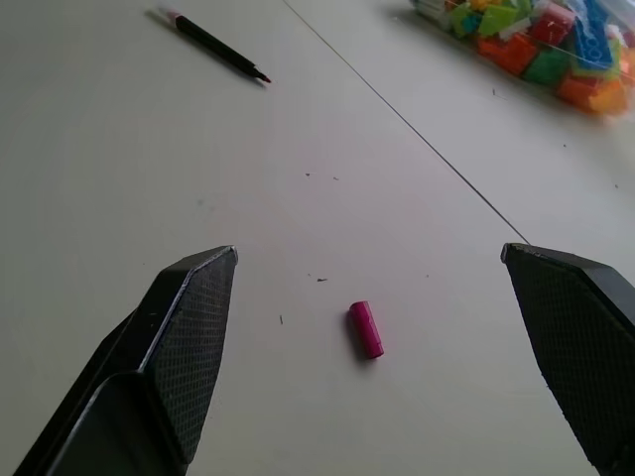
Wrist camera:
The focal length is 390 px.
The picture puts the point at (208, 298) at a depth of 0.082 m.
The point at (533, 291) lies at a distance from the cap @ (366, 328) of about 0.130 m.
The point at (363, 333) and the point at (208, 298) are 0.143 m apart.
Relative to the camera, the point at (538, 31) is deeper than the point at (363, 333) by 0.241 m.
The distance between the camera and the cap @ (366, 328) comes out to 0.211 m.
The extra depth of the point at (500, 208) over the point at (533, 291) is 0.232 m.
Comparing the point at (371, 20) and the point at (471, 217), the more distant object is the point at (371, 20).
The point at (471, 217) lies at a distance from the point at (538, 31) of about 0.304 m.
